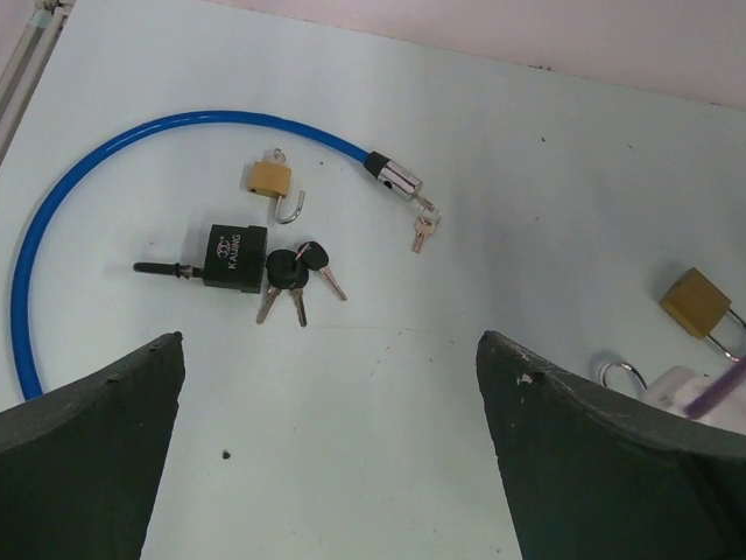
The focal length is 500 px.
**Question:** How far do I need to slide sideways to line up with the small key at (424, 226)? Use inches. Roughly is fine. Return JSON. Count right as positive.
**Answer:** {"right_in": 4}

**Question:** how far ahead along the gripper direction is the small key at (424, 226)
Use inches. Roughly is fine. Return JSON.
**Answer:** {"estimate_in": 11}

